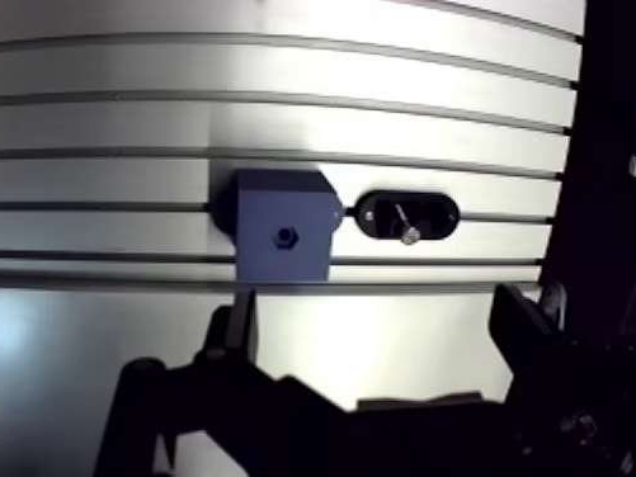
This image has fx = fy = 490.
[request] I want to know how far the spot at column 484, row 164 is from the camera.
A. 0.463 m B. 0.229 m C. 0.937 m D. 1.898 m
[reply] A
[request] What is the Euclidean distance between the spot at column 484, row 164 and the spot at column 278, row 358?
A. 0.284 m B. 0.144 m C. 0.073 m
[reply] A
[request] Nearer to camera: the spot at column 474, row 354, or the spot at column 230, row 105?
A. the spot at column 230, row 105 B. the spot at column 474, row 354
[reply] A
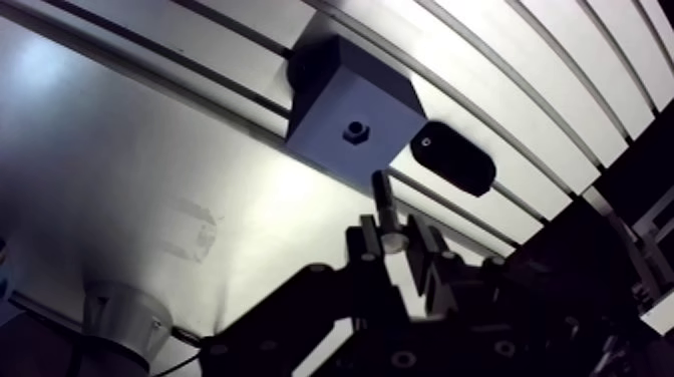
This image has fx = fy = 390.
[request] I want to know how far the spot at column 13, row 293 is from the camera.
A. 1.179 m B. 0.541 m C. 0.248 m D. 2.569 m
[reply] B
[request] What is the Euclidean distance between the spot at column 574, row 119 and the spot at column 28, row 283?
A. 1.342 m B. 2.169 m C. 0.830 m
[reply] C
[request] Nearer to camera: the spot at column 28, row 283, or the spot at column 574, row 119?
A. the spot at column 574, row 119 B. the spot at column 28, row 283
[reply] A
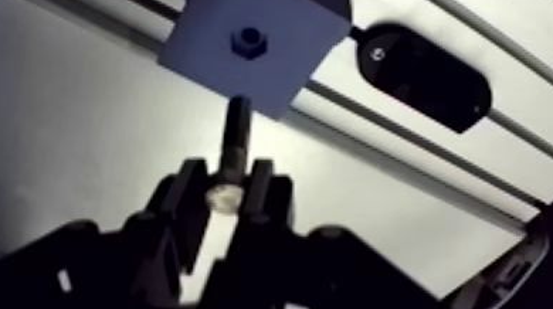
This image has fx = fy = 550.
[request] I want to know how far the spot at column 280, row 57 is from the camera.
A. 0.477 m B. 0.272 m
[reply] B
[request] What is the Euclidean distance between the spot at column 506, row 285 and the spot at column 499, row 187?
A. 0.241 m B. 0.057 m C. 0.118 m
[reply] C
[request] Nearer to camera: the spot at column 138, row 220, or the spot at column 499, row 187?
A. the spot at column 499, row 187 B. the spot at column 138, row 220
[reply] B
